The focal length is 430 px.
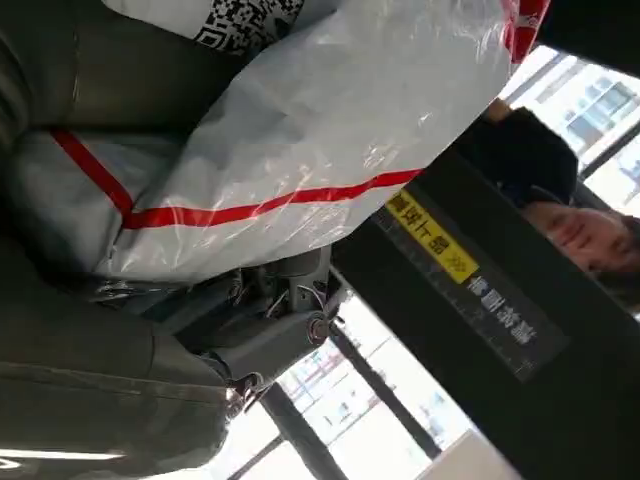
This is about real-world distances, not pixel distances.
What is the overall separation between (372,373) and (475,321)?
9.320 feet

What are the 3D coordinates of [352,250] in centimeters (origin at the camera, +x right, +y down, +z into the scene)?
(2.7, 0.9, 38.0)

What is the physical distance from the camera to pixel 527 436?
0.330 meters

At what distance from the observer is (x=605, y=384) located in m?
0.333

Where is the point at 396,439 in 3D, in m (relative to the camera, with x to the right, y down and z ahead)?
(0.508, 1.339, 2.923)

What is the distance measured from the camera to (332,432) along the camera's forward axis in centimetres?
299.8

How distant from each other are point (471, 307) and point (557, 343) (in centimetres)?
6.7

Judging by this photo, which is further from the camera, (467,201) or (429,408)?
(429,408)

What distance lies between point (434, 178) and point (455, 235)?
2.13 inches

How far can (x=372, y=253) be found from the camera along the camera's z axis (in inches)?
14.85

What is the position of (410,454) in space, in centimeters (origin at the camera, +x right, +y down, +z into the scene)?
(59.4, 142.1, 288.7)

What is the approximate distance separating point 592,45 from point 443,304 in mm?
352

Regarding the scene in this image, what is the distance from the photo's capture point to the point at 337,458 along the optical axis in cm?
294.4

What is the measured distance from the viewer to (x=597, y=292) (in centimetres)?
34.9

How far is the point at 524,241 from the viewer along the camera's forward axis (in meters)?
0.366

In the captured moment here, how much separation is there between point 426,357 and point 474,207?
133mm

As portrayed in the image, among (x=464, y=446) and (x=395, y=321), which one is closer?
(x=395, y=321)

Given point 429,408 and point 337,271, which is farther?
point 429,408

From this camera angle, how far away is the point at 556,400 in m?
0.333

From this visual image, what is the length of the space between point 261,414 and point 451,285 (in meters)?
3.029

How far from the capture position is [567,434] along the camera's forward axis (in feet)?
1.074
